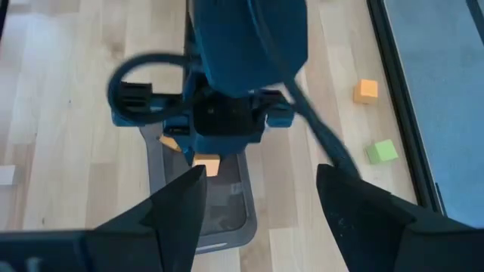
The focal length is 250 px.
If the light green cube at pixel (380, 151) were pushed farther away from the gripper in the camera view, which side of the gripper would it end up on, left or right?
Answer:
right
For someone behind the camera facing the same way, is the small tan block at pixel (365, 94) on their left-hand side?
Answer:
no
